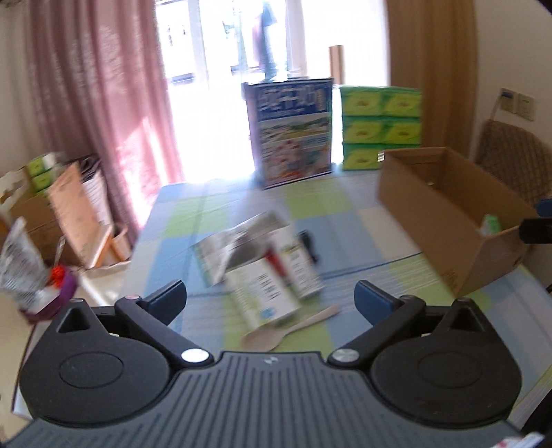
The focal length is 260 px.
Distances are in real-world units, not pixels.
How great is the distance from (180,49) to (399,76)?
1.328 m

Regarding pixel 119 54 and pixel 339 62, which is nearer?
pixel 339 62

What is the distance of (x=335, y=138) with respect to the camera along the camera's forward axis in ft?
2.342

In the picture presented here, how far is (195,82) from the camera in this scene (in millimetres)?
1447

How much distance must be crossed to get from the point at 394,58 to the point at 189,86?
4.217ft

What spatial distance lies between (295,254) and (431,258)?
25.4 cm

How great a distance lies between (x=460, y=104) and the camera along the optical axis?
74.8 centimetres

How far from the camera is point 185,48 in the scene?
1317 millimetres

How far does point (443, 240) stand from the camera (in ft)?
1.174

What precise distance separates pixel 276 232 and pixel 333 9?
3.553 feet

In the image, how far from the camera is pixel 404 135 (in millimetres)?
663

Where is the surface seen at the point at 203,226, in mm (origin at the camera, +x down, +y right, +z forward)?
(17, -151, 567)

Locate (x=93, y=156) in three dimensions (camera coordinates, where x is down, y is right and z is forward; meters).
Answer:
(-0.383, -1.084, 1.272)

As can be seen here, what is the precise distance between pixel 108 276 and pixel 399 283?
0.946 m

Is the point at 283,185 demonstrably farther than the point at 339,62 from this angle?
No

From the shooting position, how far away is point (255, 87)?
530 mm

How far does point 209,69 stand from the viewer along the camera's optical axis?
1.438m

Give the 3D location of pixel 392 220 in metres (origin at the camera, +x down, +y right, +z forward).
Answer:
(0.003, 0.270, 0.526)

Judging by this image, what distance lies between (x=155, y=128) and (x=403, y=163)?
1.388 metres

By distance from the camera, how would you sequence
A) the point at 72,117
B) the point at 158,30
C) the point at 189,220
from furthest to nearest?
1. the point at 72,117
2. the point at 158,30
3. the point at 189,220

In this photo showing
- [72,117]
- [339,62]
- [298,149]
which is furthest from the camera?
[72,117]

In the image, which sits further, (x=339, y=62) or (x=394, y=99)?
(x=339, y=62)

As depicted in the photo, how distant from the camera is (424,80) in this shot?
681 mm
